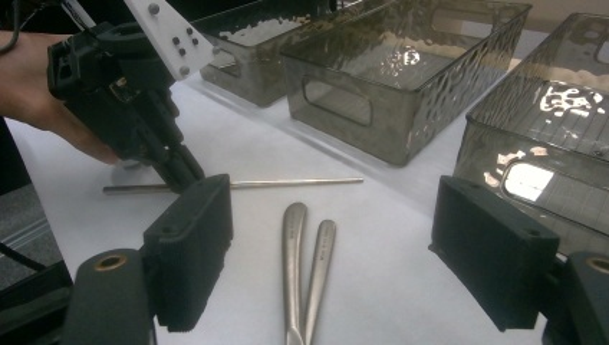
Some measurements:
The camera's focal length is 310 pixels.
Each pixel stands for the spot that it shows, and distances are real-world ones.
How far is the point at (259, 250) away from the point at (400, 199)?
~120 mm.
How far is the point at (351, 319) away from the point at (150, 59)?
~202 mm.
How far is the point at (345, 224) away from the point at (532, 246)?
~179 mm.
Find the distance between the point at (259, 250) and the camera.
~231 mm.
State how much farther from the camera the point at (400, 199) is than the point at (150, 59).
~63 mm.
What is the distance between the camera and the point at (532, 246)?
~65 mm.
